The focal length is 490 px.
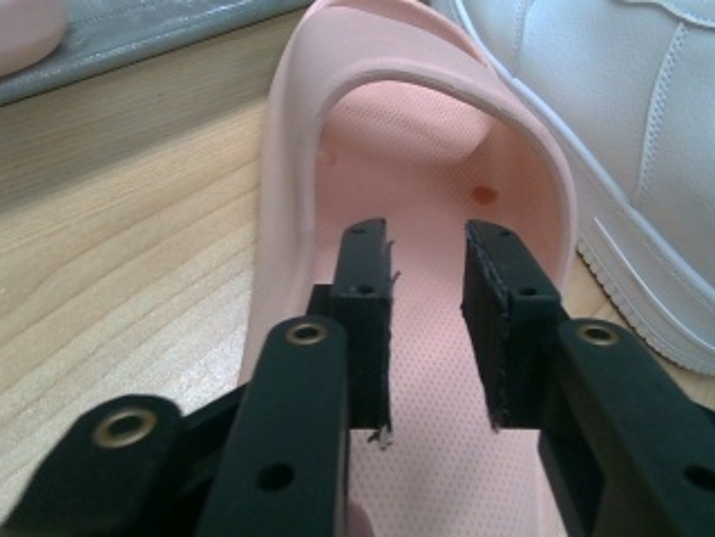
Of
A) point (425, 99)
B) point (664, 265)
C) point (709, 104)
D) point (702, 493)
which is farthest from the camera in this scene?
point (425, 99)

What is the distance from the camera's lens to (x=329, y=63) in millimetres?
116

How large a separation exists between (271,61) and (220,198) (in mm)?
86

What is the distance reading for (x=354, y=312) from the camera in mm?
82

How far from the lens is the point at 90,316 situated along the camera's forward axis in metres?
0.154

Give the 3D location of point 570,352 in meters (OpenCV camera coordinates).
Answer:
(0.032, 0.012, 0.069)

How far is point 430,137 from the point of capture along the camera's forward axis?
0.202m

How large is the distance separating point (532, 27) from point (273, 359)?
20.3cm

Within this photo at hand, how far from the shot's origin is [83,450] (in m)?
0.059

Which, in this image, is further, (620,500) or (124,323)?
(124,323)

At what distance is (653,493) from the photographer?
1.83 inches

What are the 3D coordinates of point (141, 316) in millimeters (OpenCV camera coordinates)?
(-67, 15, 158)

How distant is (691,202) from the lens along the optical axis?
159 mm

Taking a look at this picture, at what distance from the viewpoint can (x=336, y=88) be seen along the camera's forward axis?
0.105 meters

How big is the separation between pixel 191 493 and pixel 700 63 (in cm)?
19.2

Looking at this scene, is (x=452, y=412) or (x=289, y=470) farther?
(x=452, y=412)

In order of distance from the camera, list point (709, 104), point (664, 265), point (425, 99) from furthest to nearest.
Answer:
point (425, 99) → point (664, 265) → point (709, 104)

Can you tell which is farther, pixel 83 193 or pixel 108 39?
pixel 108 39

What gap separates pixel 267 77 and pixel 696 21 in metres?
0.172

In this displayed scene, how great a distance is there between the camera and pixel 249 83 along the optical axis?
0.729 feet

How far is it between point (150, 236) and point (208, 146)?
0.154ft

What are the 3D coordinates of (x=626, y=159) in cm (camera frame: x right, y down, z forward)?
(10.3, -4.1, 17.7)

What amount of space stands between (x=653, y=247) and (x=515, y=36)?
0.113 meters
